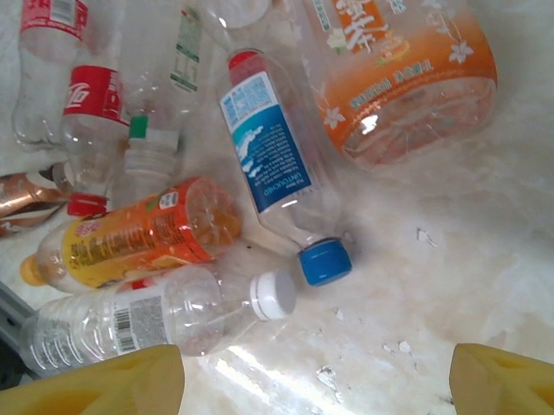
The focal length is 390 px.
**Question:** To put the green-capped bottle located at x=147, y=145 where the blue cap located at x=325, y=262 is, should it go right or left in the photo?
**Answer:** Right

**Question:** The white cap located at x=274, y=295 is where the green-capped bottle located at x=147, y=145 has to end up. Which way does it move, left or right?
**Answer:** Right

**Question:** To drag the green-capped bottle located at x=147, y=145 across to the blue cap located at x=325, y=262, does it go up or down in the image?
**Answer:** Down

